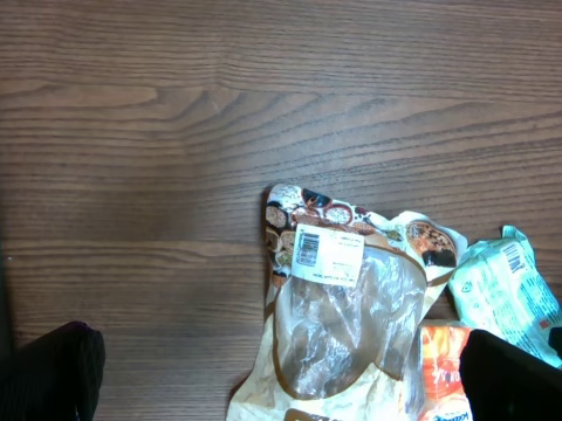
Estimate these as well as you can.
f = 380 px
what is distance of pixel (82, 260) to the camera
Roughly 11.8 inches.
what is distance of pixel (337, 52) to the camera
Roughly 12.3 inches.
what is distance of pixel (507, 145) to the camera
Roughly 13.0 inches.
what is distance of pixel (141, 295) to the camera
Roughly 12.0 inches.
what is distance of pixel (16, 172) to the camera
Roughly 11.5 inches.
